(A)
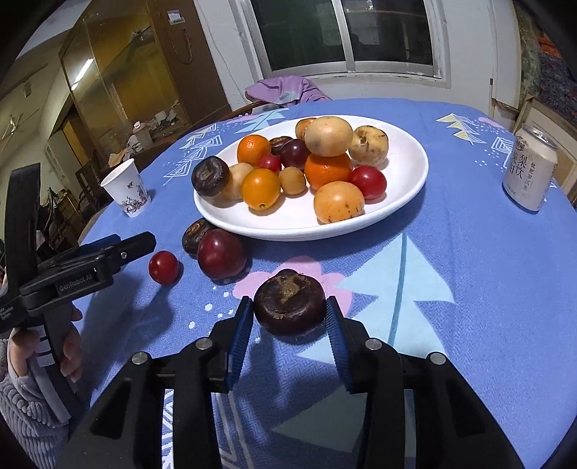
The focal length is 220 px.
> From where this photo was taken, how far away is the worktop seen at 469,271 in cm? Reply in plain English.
The depth of the worktop seen at 469,271 is 12.9cm.
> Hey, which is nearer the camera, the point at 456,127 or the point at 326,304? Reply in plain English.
The nearer to the camera, of the point at 456,127 and the point at 326,304, is the point at 326,304.
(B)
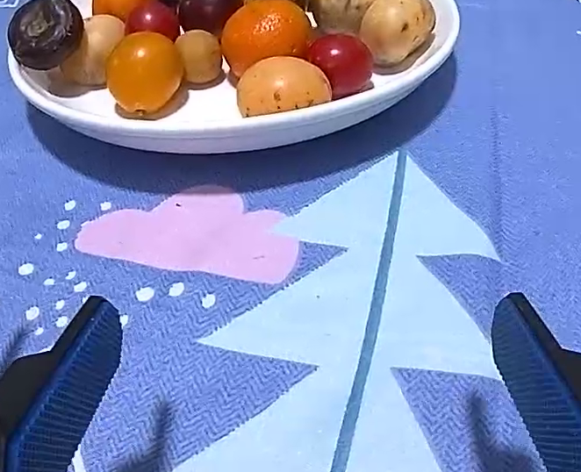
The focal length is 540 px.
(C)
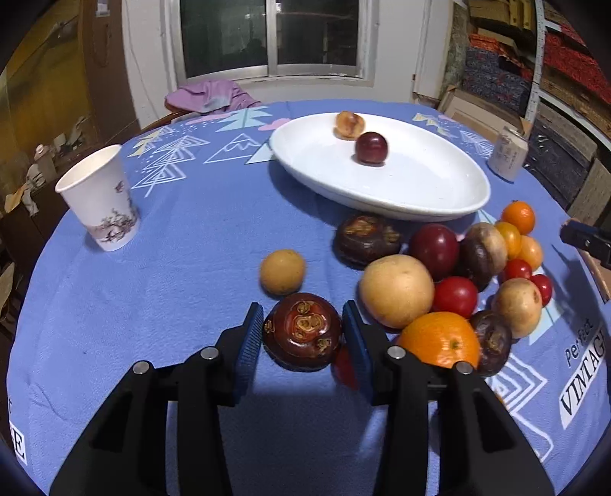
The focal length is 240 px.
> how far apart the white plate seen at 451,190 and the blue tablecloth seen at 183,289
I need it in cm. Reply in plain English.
The white plate seen at 451,190 and the blue tablecloth seen at 183,289 are 28.0cm apart.
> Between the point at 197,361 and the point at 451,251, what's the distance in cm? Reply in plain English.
Between the point at 197,361 and the point at 451,251, the distance is 15.1cm.
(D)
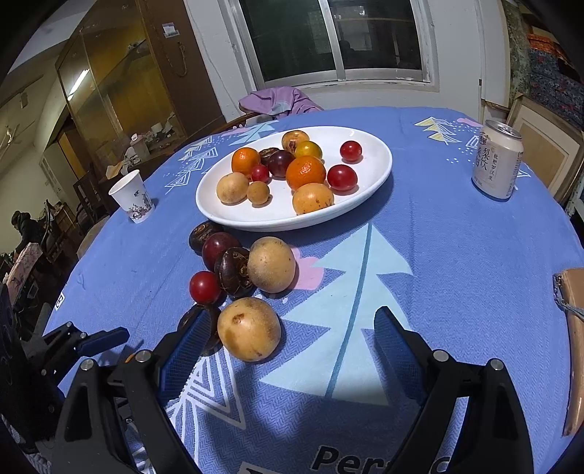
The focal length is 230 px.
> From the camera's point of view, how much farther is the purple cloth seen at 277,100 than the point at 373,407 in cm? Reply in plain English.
From the camera, the purple cloth seen at 277,100 is more distant than the point at 373,407 by 81.9cm.
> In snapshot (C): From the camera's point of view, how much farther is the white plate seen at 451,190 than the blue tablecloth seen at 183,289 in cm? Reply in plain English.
Along the optical axis, the white plate seen at 451,190 is offset behind the blue tablecloth seen at 183,289 by 7.6cm.
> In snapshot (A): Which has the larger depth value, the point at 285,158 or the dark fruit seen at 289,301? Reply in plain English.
Of the point at 285,158 and the dark fruit seen at 289,301, the one with the larger depth is the point at 285,158.
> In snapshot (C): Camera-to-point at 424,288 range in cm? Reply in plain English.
The camera sees the point at 424,288 at a depth of 11.7cm.
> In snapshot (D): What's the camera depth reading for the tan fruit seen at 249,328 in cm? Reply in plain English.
The distance from the camera to the tan fruit seen at 249,328 is 13.2cm.
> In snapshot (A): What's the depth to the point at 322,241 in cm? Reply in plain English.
The distance from the camera to the point at 322,241 is 18.0cm.
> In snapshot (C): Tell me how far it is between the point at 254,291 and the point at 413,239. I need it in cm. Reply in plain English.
The 3D distance between the point at 254,291 and the point at 413,239 comes to 11.2cm.
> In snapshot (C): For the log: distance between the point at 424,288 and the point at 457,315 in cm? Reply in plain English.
The point at 457,315 lies at a distance from the point at 424,288 of about 2.6cm.
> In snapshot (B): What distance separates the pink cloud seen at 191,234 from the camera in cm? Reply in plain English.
Measured from the camera, the pink cloud seen at 191,234 is 21.0cm away.
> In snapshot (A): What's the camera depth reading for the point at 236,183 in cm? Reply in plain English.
The depth at the point at 236,183 is 21.5cm.
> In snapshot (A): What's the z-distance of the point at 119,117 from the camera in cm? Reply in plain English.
Looking through the camera, the point at 119,117 is about 119.3cm away.
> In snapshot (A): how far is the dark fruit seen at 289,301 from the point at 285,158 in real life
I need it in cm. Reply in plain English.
The distance of the point at 285,158 from the dark fruit seen at 289,301 is about 17.2cm.
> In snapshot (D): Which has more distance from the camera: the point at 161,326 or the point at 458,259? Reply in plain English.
Of the point at 458,259 and the point at 161,326, the camera is farther from the point at 161,326.
